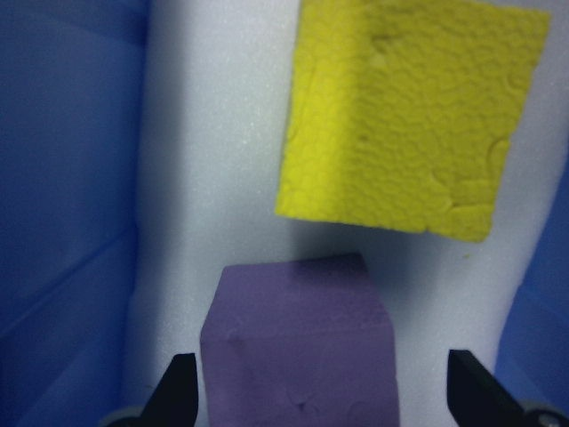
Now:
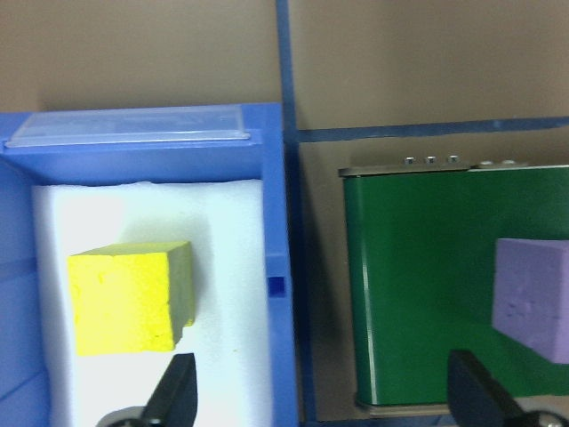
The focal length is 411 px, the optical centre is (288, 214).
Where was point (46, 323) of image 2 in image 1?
[149, 146]
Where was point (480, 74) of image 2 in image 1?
out of view
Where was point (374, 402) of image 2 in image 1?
out of view
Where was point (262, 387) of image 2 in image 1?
[490, 320]
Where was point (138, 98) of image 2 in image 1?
out of view
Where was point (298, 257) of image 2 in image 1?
out of view
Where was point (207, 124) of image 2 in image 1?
out of view
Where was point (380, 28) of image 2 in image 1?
out of view
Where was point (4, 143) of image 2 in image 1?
out of view
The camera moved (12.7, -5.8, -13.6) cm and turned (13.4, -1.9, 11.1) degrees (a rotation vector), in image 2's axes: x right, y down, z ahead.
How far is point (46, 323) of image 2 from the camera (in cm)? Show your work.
In image 1: (149, 146)
Lens distortion: small
Without the rotation = (149, 146) rotated by (-13.4, 1.9, -11.1) degrees = (163, 269)
Parallax in x = 163 − 46 = 117 px
Pixels from centre = 163 − 288 = -125 px
Depth = (focal length × move right − pixels from centre × move ahead) ÷ parallax = (411 × 12.7 − (-125) × (-13.6)) ÷ 117 = (5219.7 − 1700) ÷ 117 = 3519.7 ÷ 117 = 30.1 cm
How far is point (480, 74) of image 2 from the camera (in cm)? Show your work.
In image 1: out of view, so can't triangulate
Depth ≈ 32.7 cm
